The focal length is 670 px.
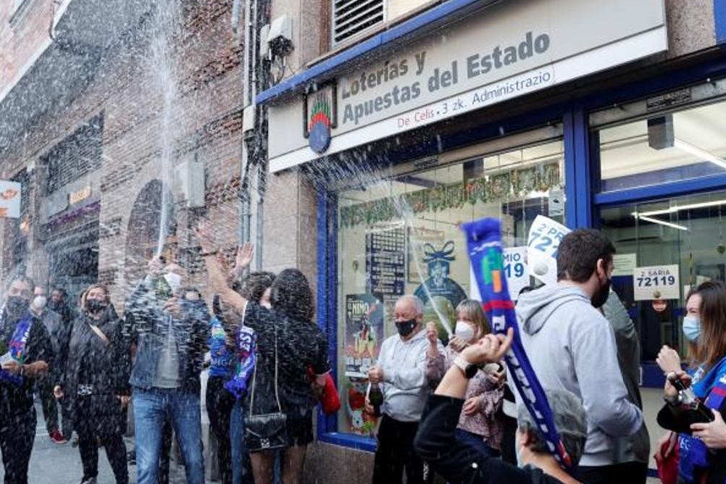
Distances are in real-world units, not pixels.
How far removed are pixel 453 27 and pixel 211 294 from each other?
4.49 meters

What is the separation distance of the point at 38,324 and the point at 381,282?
10.5ft

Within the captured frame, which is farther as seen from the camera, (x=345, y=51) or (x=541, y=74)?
(x=345, y=51)

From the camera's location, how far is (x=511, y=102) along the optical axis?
17.3 ft

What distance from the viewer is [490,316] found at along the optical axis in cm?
180

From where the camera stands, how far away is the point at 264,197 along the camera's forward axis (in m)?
7.57

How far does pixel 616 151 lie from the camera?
4.99m

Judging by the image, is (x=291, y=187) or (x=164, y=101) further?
(x=164, y=101)

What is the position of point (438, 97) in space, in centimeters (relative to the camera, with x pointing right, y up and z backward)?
(64, 121, -567)

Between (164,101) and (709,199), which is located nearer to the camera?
(709,199)

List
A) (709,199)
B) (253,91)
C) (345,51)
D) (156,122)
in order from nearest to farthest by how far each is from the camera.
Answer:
(709,199) < (345,51) < (253,91) < (156,122)

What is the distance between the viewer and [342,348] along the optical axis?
23.0ft

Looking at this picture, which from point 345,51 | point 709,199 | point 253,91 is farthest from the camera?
point 253,91

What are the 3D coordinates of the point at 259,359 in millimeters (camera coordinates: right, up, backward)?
(-681, -768, -4325)

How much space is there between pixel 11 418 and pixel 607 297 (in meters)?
4.63

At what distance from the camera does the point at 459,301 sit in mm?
6050

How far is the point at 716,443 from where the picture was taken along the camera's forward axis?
2518 millimetres

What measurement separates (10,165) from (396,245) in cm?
1616

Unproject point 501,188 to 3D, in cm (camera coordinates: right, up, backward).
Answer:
(121, 46, -583)

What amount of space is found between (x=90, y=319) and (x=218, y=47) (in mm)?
4000

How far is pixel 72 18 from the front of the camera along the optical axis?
11651mm

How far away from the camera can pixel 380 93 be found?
20.5 feet

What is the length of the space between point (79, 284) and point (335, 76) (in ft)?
35.3
